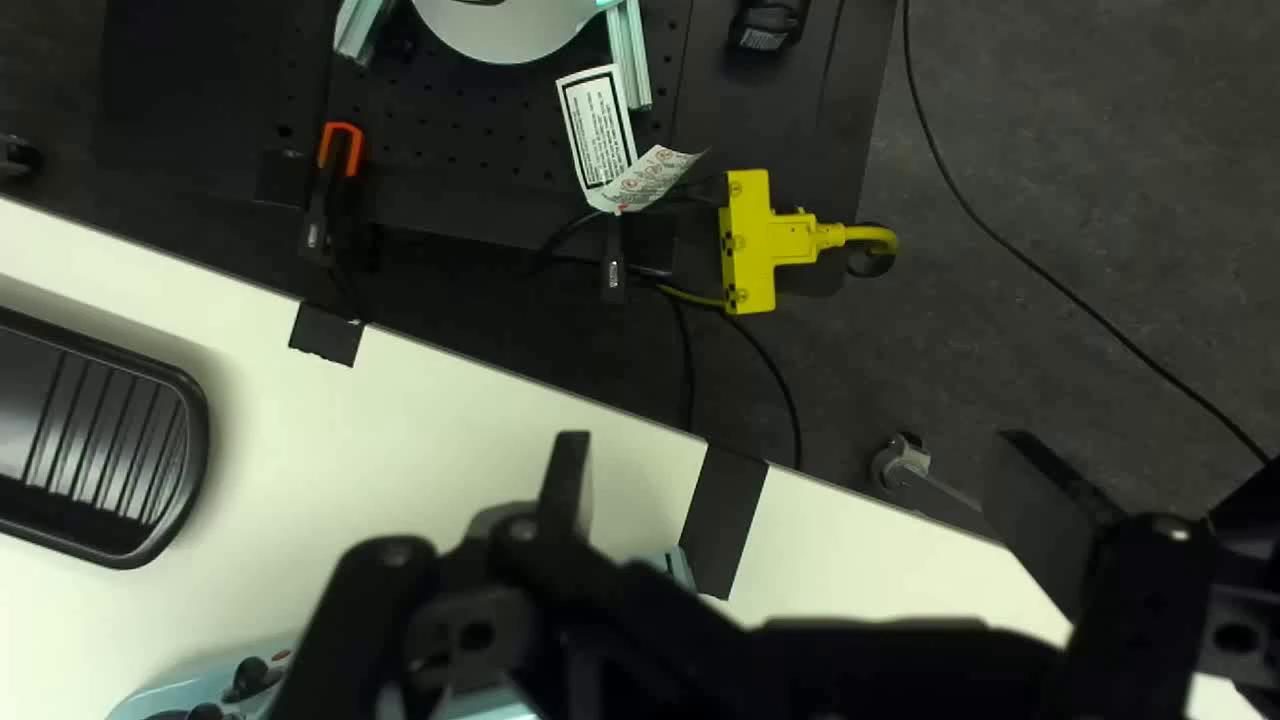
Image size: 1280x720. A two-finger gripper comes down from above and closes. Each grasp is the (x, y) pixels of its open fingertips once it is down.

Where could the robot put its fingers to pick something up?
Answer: [[288, 200], [375, 208]]

